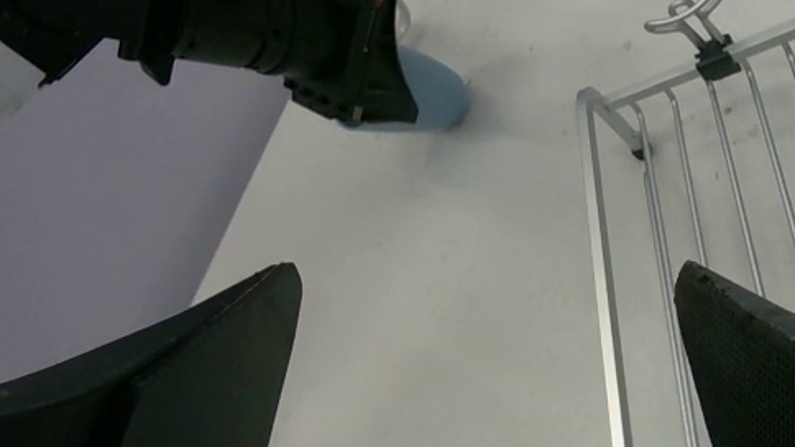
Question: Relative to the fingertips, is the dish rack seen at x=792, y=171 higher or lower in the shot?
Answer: higher

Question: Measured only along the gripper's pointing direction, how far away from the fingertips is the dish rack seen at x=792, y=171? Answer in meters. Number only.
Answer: 0.175

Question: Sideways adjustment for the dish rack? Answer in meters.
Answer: right by 0.184

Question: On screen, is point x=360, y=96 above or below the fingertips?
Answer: above

